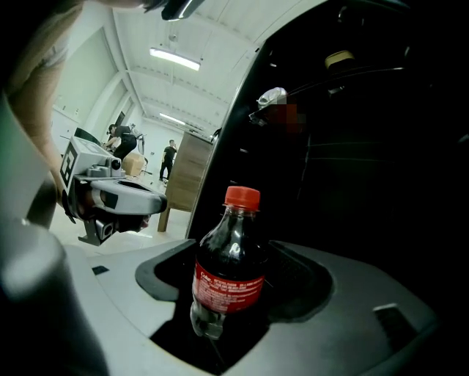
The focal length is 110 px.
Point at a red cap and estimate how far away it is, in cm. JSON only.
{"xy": [245, 197], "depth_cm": 9.9}
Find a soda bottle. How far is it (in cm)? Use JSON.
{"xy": [230, 258], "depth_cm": 8.3}
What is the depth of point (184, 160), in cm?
74.9
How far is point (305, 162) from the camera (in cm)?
33.8
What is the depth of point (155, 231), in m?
0.685
